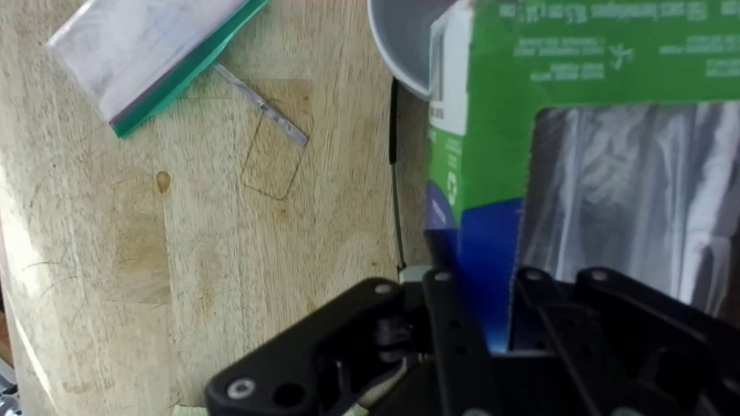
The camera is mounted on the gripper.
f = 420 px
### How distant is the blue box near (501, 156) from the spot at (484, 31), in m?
The distance is about 0.033 m.

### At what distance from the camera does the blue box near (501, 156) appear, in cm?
Approximately 11.6 cm.

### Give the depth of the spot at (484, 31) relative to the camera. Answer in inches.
Around 4.2 in.

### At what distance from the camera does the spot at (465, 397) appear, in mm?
Roughly 73 mm from the viewpoint.

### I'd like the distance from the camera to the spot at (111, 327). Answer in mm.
About 375 mm.

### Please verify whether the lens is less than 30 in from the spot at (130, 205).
yes

